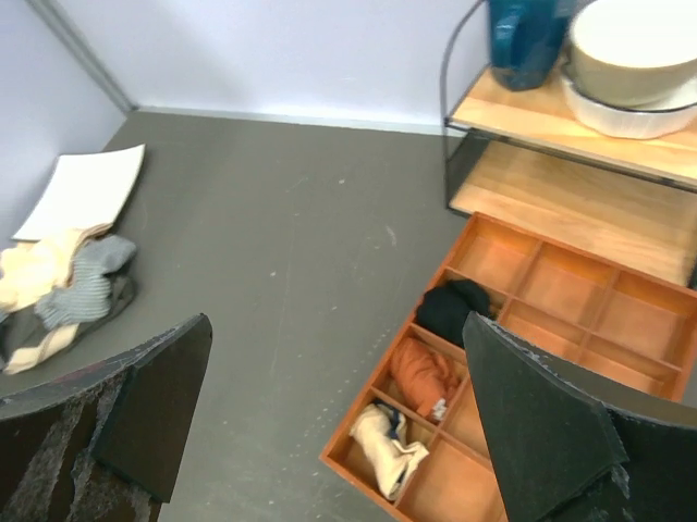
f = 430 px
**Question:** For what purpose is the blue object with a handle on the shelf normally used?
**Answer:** Holding beverages

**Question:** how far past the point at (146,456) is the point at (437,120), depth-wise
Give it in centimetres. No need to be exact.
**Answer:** 60

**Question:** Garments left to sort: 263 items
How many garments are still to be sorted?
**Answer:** 263 items

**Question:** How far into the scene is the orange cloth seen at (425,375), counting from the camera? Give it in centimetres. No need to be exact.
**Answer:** 45

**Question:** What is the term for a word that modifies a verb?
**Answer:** An adverb

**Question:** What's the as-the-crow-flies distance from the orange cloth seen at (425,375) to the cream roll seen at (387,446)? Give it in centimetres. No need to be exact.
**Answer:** 8

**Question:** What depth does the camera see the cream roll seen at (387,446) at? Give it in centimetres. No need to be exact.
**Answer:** 42

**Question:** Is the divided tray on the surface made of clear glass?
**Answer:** No, it appears to be wooden.

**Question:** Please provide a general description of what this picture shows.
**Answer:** A gripper is positioned above a grey surface holding a pile of fabric items, a divided wooden tray containing bundled cloth, and a wooden shelf with dishes on it.

